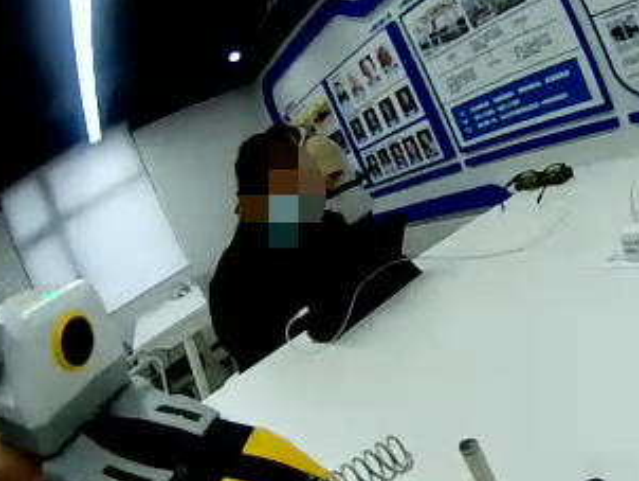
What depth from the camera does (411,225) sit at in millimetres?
3826

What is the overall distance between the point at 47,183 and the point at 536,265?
192.03 inches

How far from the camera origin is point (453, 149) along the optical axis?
2.976m

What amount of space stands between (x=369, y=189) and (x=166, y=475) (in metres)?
4.012

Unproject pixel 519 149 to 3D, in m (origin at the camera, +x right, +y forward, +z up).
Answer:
(1.197, 2.504, 0.590)

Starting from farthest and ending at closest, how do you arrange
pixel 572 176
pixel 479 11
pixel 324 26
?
1. pixel 324 26
2. pixel 479 11
3. pixel 572 176

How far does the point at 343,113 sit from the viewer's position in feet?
12.543

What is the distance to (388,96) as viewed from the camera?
3258mm

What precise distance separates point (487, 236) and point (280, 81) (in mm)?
4110

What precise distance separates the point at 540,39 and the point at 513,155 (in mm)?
802

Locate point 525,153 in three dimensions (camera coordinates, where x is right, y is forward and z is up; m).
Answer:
(1.225, 2.472, 0.560)

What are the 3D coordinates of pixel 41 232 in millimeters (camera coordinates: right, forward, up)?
(-2964, 4040, 188)

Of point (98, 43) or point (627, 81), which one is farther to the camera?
point (98, 43)

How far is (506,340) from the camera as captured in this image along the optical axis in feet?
1.346

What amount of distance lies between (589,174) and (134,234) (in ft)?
14.239

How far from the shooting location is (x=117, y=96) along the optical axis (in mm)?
4249

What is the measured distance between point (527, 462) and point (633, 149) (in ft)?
7.406

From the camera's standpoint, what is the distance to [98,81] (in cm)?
375.0

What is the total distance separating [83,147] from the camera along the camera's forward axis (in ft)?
14.051

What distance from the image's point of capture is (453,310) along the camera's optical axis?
55.5 centimetres

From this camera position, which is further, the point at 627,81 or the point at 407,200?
the point at 407,200

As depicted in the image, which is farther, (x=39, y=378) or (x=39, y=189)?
(x=39, y=189)

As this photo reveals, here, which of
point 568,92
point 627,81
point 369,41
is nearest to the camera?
point 627,81
